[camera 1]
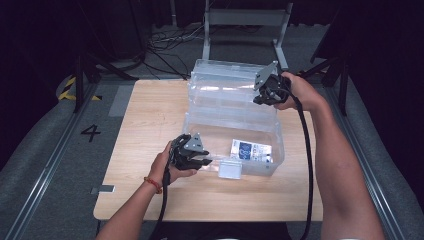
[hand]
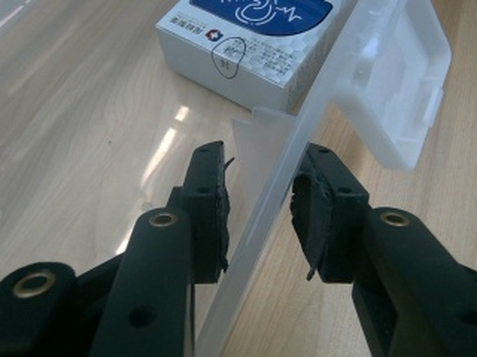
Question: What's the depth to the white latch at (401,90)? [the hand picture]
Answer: I'd say 12.9cm.

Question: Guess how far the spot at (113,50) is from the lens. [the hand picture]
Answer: 23.4cm.

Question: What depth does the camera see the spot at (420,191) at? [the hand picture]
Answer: It's 17.8cm away.

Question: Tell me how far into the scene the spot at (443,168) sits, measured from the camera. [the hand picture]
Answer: Estimated at 18.3cm.

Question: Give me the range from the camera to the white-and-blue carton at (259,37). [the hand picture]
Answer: Maybe 18.1cm.

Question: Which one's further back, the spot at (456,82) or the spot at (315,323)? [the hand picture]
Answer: That would be the spot at (456,82).

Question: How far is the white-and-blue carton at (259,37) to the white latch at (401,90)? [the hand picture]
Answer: I'd say 8.6cm.

